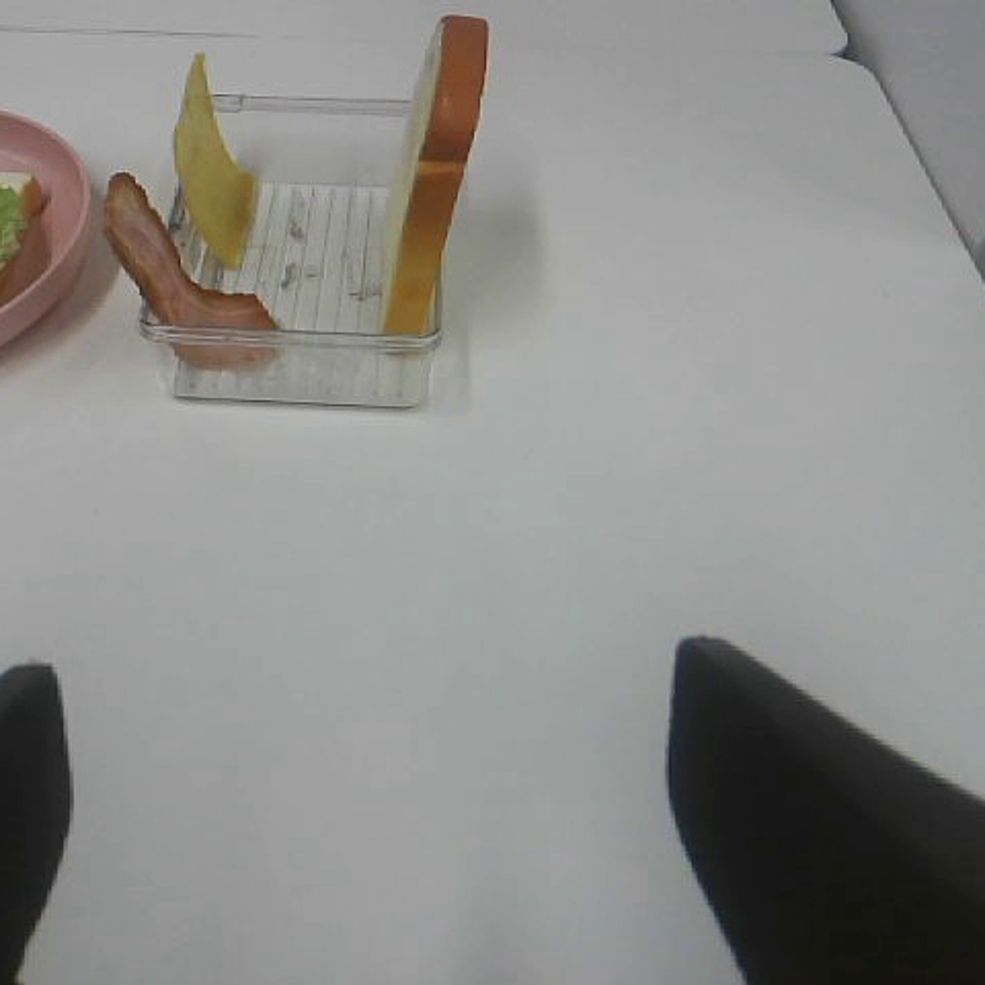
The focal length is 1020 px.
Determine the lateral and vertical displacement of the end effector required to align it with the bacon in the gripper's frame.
Left 8.3 cm, then up 0.1 cm.
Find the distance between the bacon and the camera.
43.8 cm.
